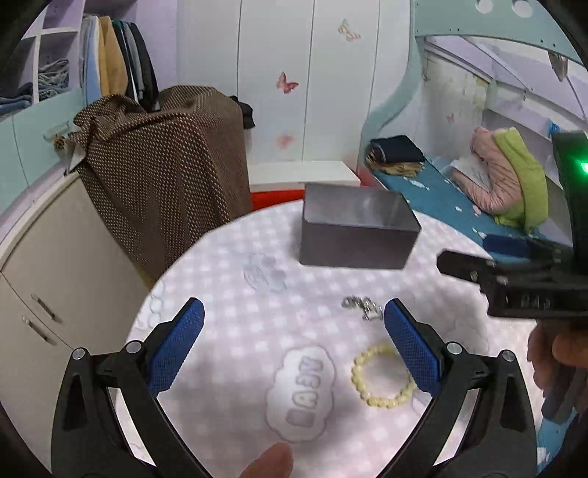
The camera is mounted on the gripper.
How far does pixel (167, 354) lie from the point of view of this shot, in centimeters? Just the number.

6.8

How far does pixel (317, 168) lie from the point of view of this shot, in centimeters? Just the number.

128.5

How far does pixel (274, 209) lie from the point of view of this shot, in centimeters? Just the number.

37.4

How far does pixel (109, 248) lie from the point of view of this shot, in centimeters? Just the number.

63.4

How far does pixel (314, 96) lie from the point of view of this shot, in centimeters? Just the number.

112.1

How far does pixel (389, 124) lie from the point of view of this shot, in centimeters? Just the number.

125.1

